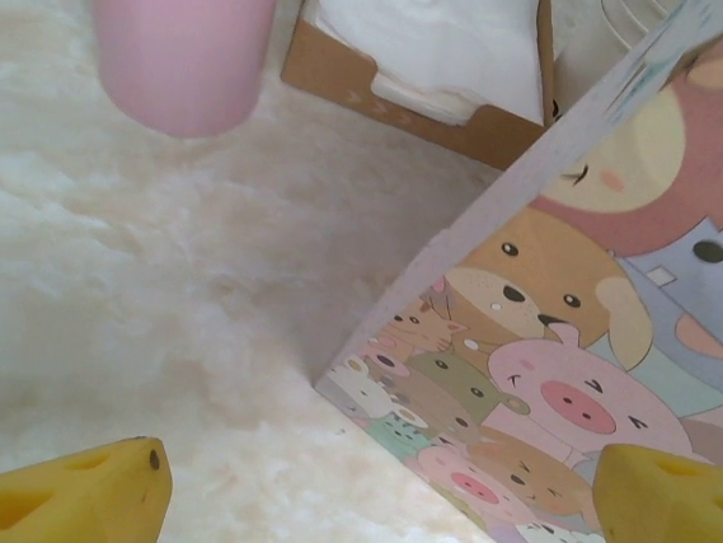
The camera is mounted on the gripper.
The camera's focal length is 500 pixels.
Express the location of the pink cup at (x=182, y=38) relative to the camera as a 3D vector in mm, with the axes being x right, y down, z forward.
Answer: (-105, -130, 263)
